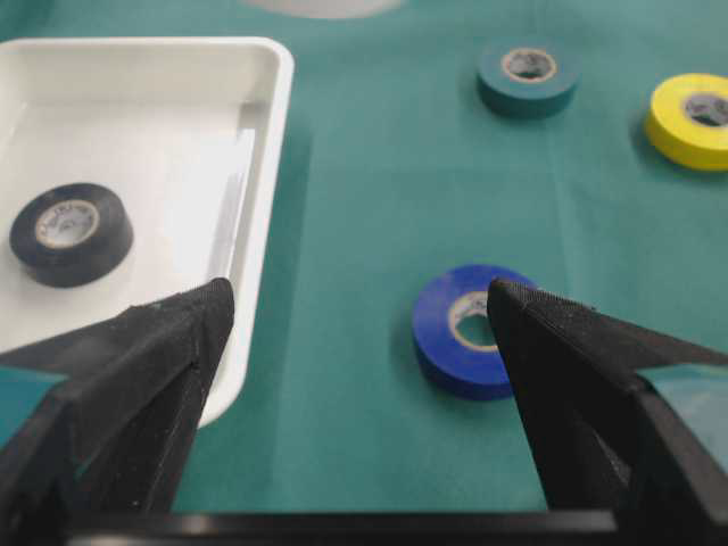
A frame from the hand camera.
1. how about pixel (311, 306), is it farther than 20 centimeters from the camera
Yep
